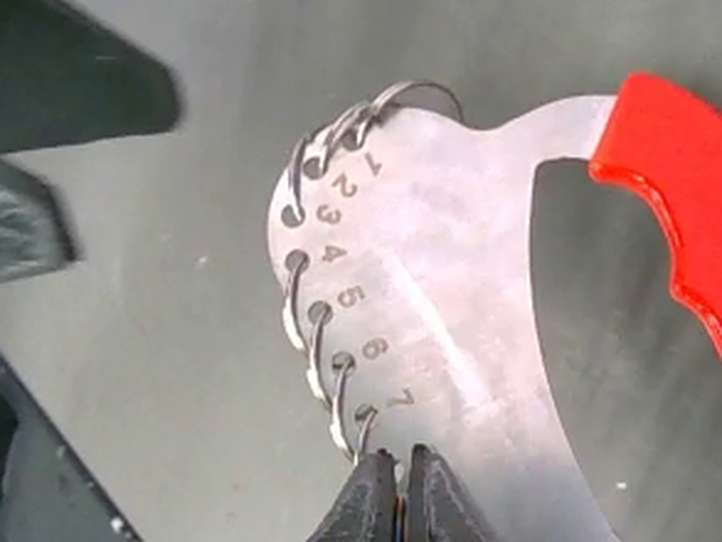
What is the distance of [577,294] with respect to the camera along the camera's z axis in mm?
199

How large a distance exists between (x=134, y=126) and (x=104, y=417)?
14.6cm

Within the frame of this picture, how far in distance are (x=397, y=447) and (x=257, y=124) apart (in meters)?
0.144

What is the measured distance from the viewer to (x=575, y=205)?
0.199 metres

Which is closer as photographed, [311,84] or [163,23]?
[311,84]

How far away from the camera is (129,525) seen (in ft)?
1.094

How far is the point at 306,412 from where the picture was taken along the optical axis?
0.864ft

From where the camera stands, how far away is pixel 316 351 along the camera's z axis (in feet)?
0.538

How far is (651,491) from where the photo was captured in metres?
0.186

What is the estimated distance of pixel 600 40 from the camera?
19.5 centimetres

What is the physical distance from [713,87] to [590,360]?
0.193 feet

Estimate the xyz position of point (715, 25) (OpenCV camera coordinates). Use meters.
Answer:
(0.065, -0.045, 0.176)

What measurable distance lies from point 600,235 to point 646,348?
2.5 cm

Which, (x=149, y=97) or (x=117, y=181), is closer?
(x=149, y=97)

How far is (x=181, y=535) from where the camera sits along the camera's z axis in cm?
31.0

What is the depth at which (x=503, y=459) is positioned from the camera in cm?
15.3

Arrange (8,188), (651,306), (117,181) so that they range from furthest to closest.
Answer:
(117,181), (651,306), (8,188)

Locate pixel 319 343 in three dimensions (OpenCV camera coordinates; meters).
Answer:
(-0.007, 0.013, 0.164)

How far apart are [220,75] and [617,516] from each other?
0.566 feet

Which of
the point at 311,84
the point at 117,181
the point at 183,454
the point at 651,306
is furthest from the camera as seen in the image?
the point at 117,181

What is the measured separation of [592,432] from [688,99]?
0.234ft

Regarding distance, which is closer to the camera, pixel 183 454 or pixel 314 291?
pixel 314 291

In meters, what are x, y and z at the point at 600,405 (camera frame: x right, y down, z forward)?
(0.049, 0.028, 0.195)
